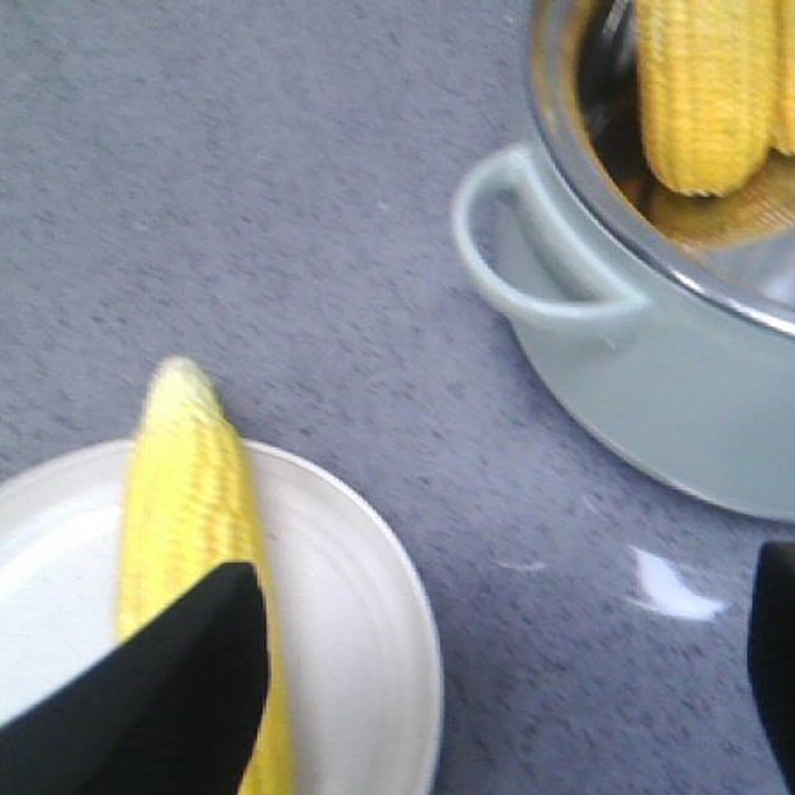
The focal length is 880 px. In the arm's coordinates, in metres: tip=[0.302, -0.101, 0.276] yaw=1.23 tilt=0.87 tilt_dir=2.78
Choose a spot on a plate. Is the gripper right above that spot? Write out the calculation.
Plate: pixel (39, 536)
Where the gripper would land: (476, 763)
Gap right in the picture ~ -0.159 m
Gap up in the picture ~ 0.075 m
Picture right, in the arm's axes = (cos(yaw), sin(yaw)) = (cos(1.23), sin(1.23)) = (0.334, 0.942)
Picture up, in the arm's axes = (-sin(yaw), cos(yaw)) = (-0.942, 0.334)
Move = gap right * picture right + gap up * picture up = -0.159 * (0.334, 0.942) + 0.075 * (-0.942, 0.334) = (-0.124, -0.125) m
New position = tip + move = (0.302, -0.101) + (-0.124, -0.125) = (0.178, -0.226) m
Length of the move = sqrt((-0.124)**2 + (-0.125)**2) = 0.176 m
Lined up (within 0.02 m)? 0.176 >= 0.02, so no
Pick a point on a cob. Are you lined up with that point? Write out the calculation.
Cob: pixel (707, 52)
Where the gripper would land: (476, 763)
Gap right in the picture ~ 0.076 m
Gap up in the picture ~ 0.223 m
Picture right, in the arm's axes = (cos(yaw), sin(yaw)) = (cos(1.23), sin(1.23)) = (0.334, 0.942)
Picture up, in the arm's axes = (-sin(yaw), cos(yaw)) = (-0.942, 0.334)
Move = gap right * picture right + gap up * picture up = 0.076 * (0.334, 0.942) + 0.223 * (-0.942, 0.334) = (-0.185, 0.146) m
New position = tip + move = (0.302, -0.101) + (-0.185, 0.146) = (0.117, 0.045) m
Length of the move = sqrt((-0.185)**2 + 0.146**2) = 0.236 m
Lined up (within 0.02 m)? 0.236 >= 0.02, so no
